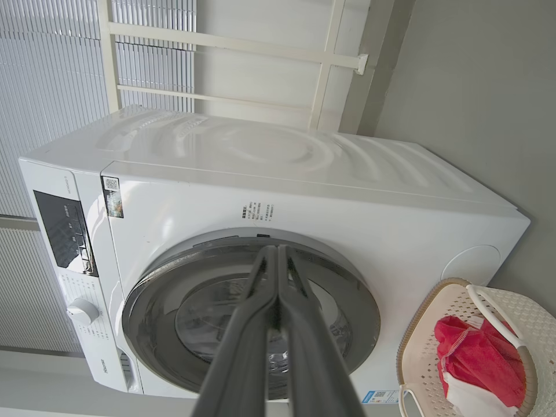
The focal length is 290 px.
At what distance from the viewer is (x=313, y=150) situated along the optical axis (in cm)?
63.2

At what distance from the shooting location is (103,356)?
0.583 meters

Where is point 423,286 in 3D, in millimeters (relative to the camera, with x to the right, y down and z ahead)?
(266, 144, 518)

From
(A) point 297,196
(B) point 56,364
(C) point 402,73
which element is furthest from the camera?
(B) point 56,364

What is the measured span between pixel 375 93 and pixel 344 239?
2.882 feet

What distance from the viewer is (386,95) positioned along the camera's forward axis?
3.728ft

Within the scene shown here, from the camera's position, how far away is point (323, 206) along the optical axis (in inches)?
16.86

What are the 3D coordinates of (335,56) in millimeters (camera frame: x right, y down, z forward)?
(227, -602, 1182)

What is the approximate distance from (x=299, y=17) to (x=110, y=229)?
1199mm

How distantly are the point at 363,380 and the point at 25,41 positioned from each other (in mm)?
1891

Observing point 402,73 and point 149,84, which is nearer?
point 402,73

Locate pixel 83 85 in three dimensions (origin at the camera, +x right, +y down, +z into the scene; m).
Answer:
(-0.934, -0.590, 1.355)

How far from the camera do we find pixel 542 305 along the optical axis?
1.473 feet

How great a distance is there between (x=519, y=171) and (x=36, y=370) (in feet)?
9.639

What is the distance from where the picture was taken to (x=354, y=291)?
0.459 m

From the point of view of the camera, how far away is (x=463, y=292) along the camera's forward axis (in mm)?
482

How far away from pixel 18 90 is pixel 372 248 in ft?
5.853

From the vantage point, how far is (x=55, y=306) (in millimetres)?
1918

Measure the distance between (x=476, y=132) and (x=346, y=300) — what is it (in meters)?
0.498

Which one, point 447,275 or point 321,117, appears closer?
point 447,275

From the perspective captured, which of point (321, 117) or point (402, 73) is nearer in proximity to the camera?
point (402, 73)

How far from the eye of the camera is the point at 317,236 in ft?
1.486

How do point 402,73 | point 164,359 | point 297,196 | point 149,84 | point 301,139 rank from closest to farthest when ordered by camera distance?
point 297,196
point 164,359
point 301,139
point 402,73
point 149,84
